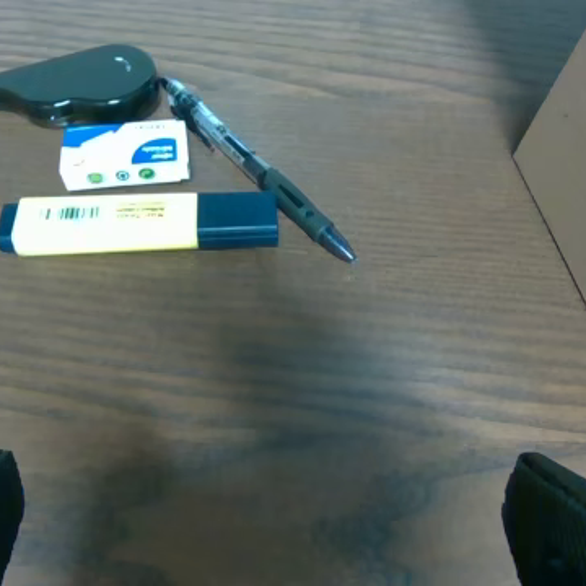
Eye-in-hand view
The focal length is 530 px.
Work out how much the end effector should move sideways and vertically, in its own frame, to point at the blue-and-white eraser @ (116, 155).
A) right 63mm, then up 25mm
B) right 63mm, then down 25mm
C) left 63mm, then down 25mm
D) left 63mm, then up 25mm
D

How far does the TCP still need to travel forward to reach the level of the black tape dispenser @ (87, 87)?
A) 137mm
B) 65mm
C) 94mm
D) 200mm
D

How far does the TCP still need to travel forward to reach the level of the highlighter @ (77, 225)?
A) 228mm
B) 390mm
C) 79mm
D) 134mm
D

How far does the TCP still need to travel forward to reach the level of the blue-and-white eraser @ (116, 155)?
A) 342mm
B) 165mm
B

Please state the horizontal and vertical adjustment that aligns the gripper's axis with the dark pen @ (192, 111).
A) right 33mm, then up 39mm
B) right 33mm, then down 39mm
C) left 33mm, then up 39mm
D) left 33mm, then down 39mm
C

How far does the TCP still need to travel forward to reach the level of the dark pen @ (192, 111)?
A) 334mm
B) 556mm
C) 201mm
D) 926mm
C

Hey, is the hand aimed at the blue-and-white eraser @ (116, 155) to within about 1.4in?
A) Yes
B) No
B

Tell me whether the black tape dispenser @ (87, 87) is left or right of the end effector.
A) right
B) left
B

